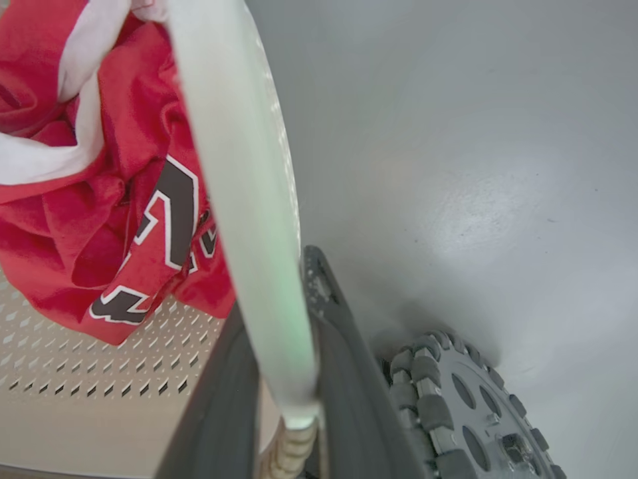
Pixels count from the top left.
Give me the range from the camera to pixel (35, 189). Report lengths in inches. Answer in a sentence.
The depth of pixel (35, 189) is 7.0 inches.
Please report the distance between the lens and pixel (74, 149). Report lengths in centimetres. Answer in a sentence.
Seen from the camera, pixel (74, 149) lies at a depth of 17.8 centimetres.
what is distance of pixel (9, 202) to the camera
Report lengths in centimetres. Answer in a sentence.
The camera sees pixel (9, 202) at a depth of 18.4 centimetres.
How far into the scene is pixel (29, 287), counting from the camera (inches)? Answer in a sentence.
The z-distance from the camera to pixel (29, 287) is 7.3 inches.
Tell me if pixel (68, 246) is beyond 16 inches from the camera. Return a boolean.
False
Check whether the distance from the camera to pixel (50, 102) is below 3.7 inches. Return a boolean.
False
